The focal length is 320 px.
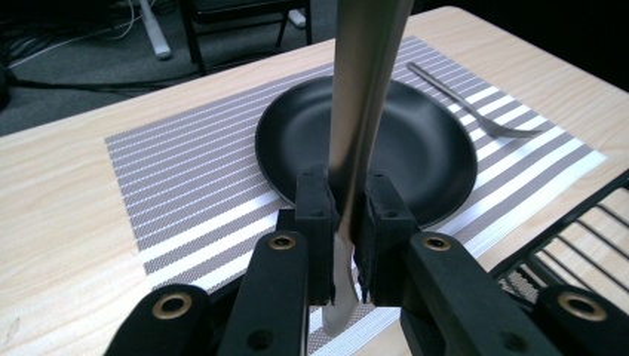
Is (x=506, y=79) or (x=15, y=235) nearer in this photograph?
(x=15, y=235)

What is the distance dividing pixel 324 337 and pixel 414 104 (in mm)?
256

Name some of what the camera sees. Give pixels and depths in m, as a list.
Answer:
- knife (364, 111): 0.071 m

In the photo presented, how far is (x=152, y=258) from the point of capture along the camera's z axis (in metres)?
0.256

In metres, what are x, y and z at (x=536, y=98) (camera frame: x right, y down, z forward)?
(0.284, -0.102, 0.409)

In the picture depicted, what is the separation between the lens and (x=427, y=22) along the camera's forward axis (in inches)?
20.84

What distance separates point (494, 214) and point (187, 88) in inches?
14.50

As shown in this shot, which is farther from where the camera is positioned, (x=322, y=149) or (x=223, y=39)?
(x=223, y=39)

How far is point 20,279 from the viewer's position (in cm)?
24.3

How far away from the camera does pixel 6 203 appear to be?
28.5cm

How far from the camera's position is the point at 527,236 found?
28.1 cm

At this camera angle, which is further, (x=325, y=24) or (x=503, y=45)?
(x=325, y=24)

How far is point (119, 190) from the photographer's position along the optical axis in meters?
0.298

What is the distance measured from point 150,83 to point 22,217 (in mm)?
1328

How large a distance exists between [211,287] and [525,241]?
26.6 centimetres

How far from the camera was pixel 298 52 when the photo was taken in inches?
18.01

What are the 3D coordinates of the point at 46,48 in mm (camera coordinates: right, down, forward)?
(-1327, -645, 1584)

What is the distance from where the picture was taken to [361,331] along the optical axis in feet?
0.748
